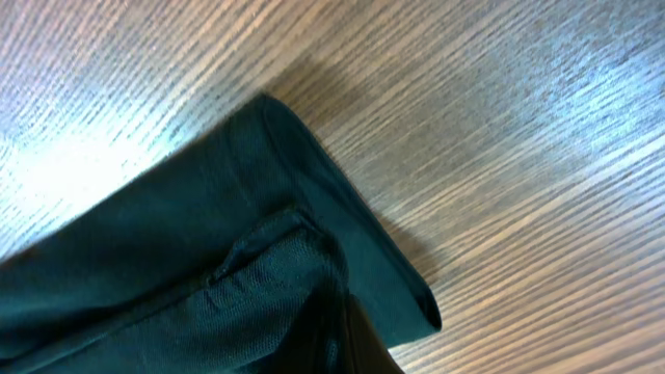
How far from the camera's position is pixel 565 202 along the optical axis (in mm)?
149

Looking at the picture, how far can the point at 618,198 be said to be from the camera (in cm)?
14.7

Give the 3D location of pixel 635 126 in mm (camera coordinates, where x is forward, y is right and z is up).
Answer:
(132, 121, 24)

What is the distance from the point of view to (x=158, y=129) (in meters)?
0.139

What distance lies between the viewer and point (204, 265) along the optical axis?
0.162 meters

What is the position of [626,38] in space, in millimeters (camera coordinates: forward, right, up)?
(118, 105, 52)

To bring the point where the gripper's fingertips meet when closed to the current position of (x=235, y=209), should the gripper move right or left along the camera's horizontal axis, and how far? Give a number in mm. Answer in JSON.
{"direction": "left", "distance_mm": 41}

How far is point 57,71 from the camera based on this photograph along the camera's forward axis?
12.9 centimetres

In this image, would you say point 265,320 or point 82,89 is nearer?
point 82,89

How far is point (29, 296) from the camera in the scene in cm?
16.7

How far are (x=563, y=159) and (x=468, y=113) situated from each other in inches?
1.86

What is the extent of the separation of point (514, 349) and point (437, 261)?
0.085 m

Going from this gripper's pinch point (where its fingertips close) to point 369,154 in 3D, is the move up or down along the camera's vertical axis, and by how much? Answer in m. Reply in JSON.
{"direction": "up", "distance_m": 0.048}

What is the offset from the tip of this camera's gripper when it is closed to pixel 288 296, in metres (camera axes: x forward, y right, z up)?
(0.064, -0.019, -0.017)

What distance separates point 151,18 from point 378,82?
8.5 cm

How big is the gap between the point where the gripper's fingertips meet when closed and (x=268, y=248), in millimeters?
63

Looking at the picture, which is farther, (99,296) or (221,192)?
(99,296)

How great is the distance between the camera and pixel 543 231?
156mm

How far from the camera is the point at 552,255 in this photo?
162mm

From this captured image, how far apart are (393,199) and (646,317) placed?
158 mm

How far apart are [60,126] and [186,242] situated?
71mm

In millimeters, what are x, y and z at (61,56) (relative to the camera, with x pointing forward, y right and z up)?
(126, -101, 49)

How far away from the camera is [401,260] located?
161 millimetres

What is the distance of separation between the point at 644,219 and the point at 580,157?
49 millimetres

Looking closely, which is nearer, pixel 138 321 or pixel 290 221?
pixel 290 221
